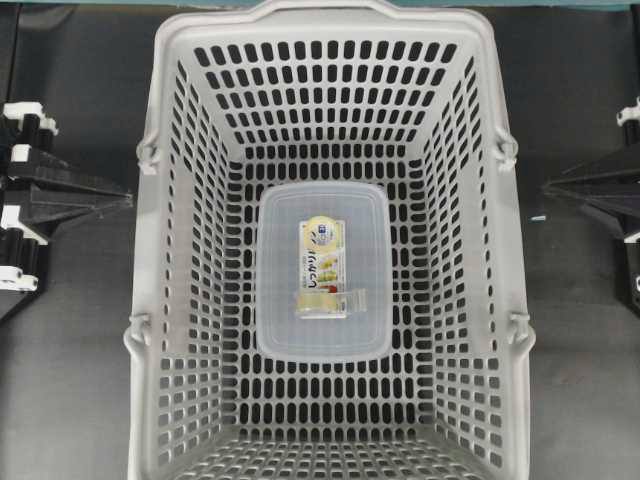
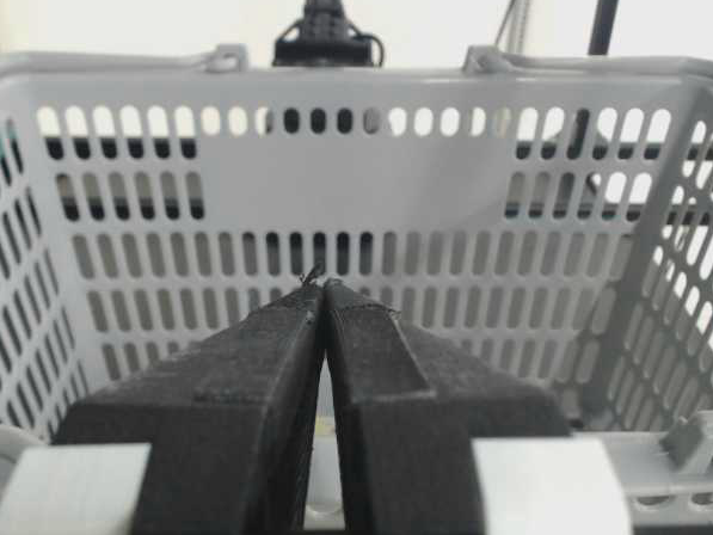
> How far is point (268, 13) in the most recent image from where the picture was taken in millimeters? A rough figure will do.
987
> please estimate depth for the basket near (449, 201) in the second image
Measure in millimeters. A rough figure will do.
458
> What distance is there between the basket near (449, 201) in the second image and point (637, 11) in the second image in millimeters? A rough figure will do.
711
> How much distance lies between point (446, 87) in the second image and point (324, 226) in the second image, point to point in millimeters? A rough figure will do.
116
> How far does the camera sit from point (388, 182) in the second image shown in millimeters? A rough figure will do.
446
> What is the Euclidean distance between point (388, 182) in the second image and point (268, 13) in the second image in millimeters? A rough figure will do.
624
